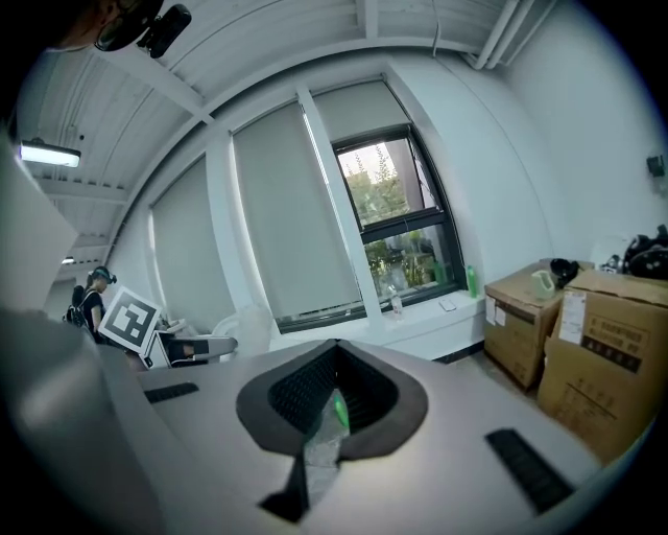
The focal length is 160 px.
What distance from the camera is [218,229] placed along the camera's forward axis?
1087 mm

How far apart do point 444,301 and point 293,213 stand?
1.314 metres

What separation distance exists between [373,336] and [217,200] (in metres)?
1.588

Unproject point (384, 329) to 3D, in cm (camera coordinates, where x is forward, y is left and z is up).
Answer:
(94.7, -31.3, -41.7)

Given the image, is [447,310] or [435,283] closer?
[447,310]

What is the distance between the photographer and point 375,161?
1236 mm

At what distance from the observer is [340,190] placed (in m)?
0.912

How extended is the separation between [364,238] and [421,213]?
484 millimetres

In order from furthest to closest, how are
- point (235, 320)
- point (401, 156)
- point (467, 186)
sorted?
point (401, 156)
point (467, 186)
point (235, 320)

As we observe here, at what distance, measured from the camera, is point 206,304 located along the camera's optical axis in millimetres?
1278

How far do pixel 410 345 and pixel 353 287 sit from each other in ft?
1.861

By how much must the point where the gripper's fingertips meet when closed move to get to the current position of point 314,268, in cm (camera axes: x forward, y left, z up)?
(105.1, 15.0, 2.9)

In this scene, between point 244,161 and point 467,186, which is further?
point 244,161

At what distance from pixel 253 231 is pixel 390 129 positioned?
1.435 metres

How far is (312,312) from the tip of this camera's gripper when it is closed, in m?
1.368

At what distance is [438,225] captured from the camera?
1.216m

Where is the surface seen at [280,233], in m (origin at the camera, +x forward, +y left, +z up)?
(1.177, 0.433, 0.244)

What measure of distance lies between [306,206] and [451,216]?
111.9 centimetres

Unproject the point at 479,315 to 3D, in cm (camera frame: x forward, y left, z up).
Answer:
(85.5, -101.2, -35.4)

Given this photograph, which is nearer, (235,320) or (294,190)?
(235,320)

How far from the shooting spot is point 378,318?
94.7 centimetres

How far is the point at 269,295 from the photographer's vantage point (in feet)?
4.044

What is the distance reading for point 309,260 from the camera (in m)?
1.159

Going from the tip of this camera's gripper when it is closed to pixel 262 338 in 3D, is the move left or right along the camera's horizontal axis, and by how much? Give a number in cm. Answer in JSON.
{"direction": "left", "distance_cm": 11.8}

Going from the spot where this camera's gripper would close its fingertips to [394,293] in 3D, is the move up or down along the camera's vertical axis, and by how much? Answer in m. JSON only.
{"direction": "down", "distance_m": 0.135}

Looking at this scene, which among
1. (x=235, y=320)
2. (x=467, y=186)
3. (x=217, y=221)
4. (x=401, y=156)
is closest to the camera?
(x=235, y=320)

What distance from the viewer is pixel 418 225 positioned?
1.114 meters
